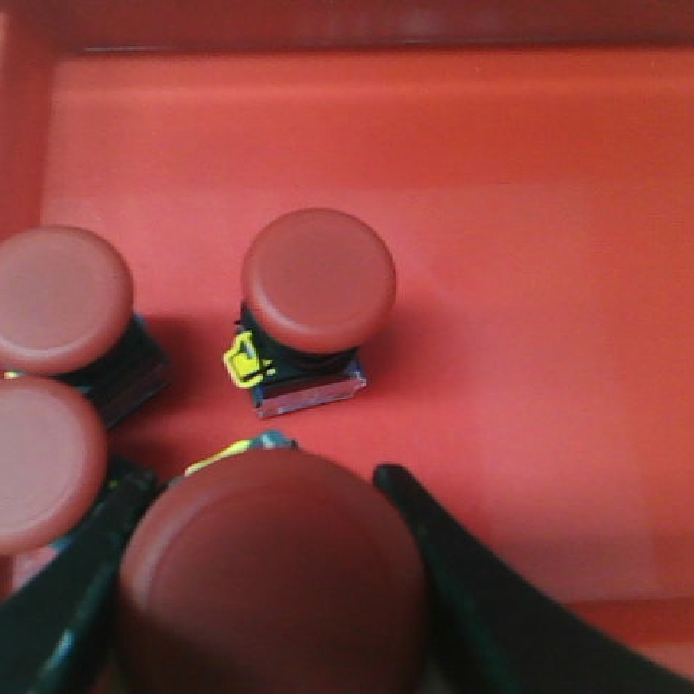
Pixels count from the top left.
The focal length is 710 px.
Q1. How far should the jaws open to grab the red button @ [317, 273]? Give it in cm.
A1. approx. 3.7 cm

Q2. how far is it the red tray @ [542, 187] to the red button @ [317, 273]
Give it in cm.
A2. approx. 14.4 cm

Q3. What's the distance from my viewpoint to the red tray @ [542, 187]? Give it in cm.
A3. approx. 27.5 cm

